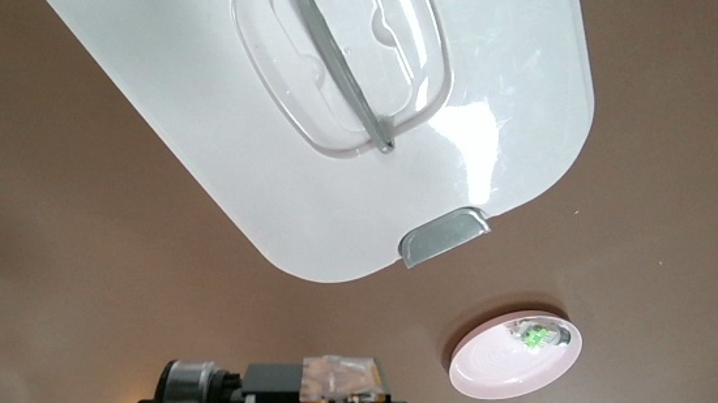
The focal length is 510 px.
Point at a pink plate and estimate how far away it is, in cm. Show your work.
Position in the image: (496, 365)
Opposite edges: (450, 375), (578, 333)
Size in the image = √((578 − 450)² + (375 − 333)²) = 135 px
Physical size ≈ 18.1 cm
Depth = focal length × physical size ÷ size in the image = 510 × 18.1 ÷ 135 = 68.4 cm
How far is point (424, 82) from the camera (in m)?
0.289
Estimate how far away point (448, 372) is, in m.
0.744
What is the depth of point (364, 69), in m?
0.280
